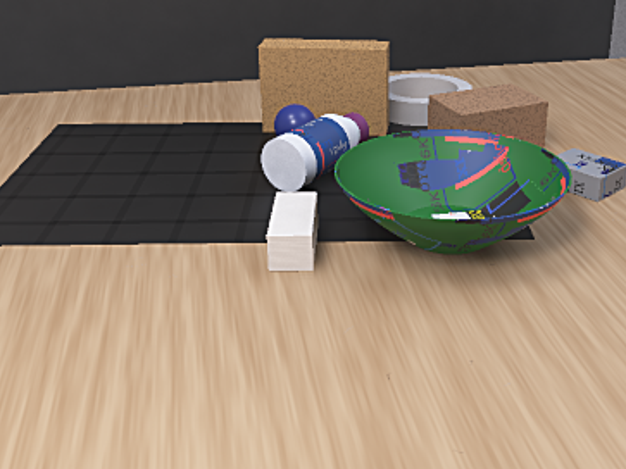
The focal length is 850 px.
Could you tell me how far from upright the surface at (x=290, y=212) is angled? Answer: Around 90 degrees.
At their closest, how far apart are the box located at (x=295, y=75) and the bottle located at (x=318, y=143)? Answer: Around 36 mm.
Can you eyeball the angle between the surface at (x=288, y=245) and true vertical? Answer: Around 0 degrees.
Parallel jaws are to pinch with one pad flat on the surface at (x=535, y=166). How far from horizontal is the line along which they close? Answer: Around 39 degrees.
